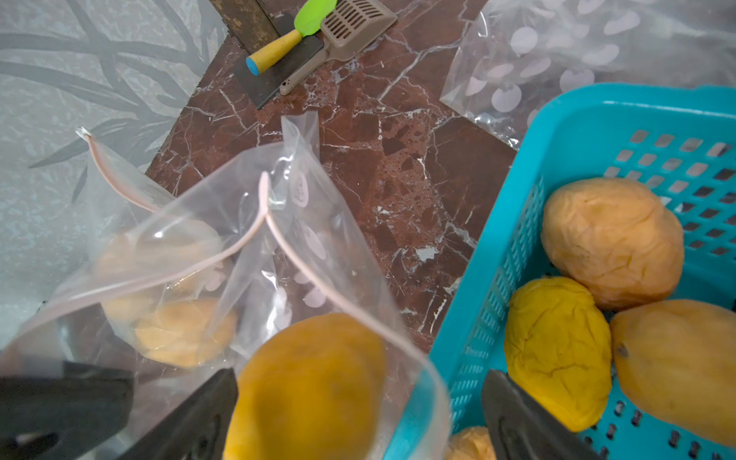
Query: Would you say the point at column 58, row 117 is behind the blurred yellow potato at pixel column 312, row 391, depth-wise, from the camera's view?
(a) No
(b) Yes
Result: b
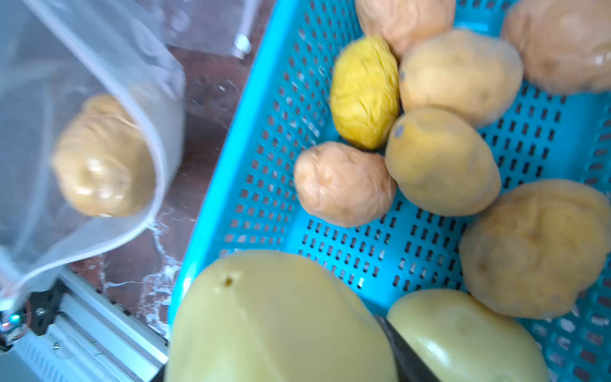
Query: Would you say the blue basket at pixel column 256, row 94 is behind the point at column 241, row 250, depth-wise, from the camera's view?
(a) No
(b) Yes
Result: a
